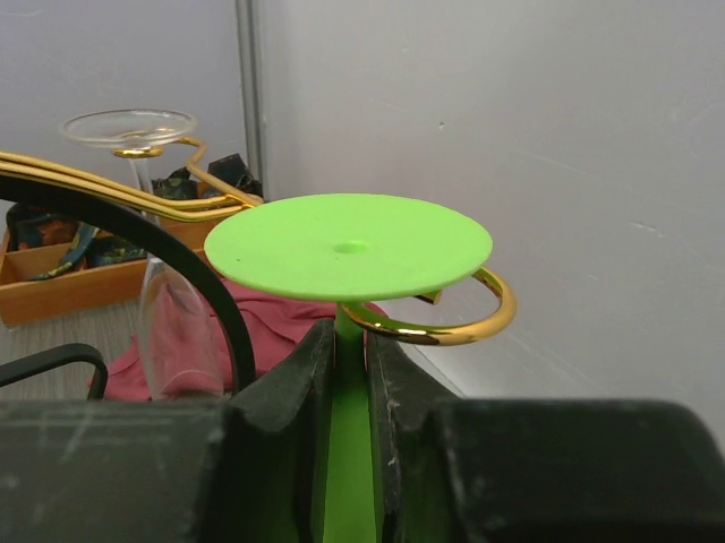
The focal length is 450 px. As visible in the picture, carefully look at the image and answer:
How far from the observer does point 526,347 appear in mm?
367

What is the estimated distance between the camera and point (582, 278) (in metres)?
0.31

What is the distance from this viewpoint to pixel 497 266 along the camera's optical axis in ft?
1.23

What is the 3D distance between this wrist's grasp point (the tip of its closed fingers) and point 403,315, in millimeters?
371

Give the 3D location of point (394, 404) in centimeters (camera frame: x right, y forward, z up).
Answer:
(0.7, 7.8, -2.2)

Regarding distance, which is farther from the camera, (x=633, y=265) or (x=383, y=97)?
(x=383, y=97)

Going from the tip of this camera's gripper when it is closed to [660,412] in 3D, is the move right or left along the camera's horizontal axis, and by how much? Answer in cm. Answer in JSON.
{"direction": "right", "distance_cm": 2.6}

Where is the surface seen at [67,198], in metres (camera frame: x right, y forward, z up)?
(-0.093, 0.142, 0.025)

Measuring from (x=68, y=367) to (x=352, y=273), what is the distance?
455mm

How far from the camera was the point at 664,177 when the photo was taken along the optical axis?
248 mm

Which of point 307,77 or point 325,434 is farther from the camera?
point 307,77

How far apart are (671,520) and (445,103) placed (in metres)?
0.40

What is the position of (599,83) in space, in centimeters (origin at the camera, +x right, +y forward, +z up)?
(14.8, 26.8, 11.8)

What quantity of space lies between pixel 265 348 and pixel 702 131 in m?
0.38

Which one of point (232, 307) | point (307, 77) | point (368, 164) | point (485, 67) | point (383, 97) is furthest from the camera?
point (307, 77)

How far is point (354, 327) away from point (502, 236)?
0.898 feet

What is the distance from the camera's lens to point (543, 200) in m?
0.32

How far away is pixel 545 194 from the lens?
0.32 metres

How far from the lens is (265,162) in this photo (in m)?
0.82

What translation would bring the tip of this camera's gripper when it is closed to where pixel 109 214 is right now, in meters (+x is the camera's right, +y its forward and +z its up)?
(-0.083, 0.004, 0.039)

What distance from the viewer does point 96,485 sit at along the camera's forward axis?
0.101ft

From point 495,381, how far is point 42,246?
0.56m

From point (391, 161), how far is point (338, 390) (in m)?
0.39

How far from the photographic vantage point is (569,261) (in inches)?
12.37

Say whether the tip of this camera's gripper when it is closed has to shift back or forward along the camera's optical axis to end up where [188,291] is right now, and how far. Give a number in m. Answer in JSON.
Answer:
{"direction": "forward", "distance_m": 0.149}

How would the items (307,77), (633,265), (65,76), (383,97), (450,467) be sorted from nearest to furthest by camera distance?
(450,467) → (633,265) → (383,97) → (307,77) → (65,76)

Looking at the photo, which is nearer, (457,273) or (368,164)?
(457,273)
